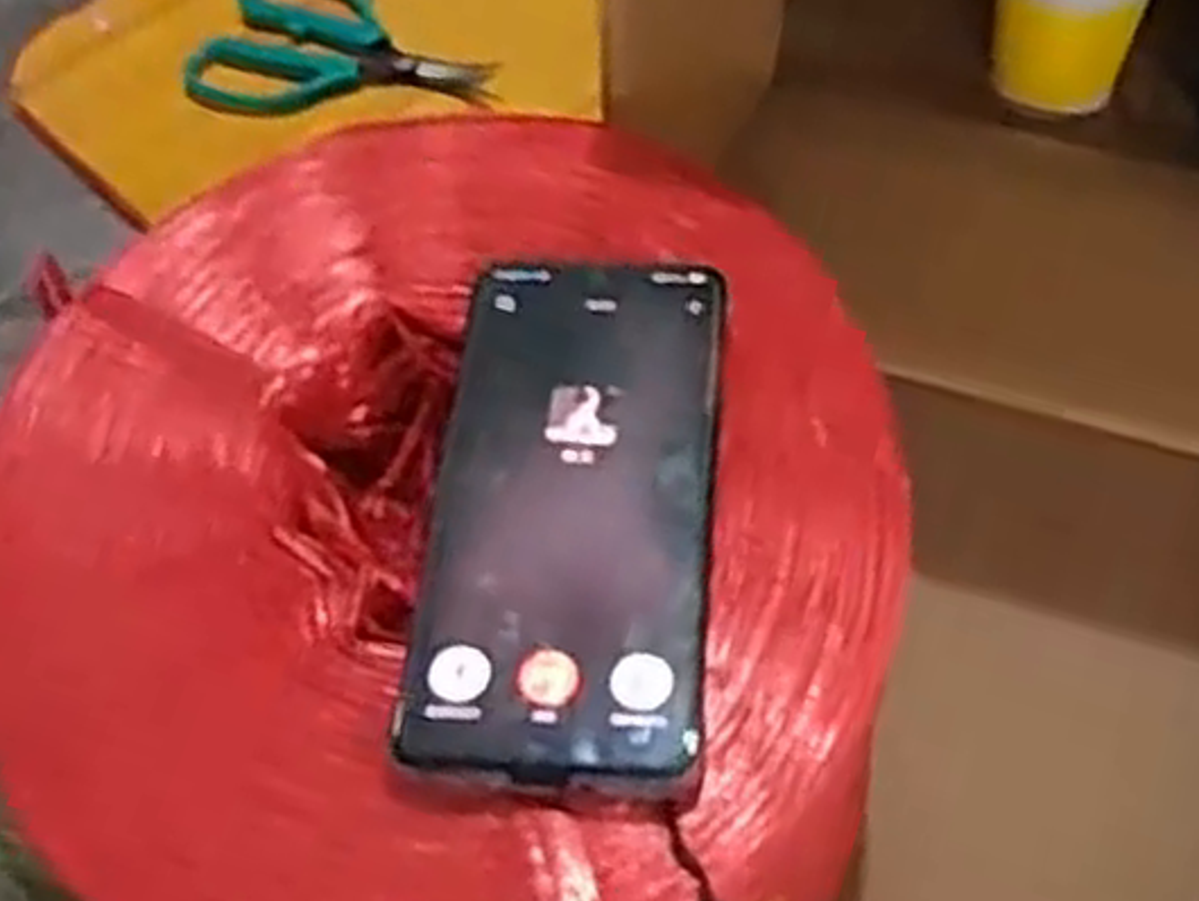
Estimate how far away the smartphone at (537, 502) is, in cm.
42.7
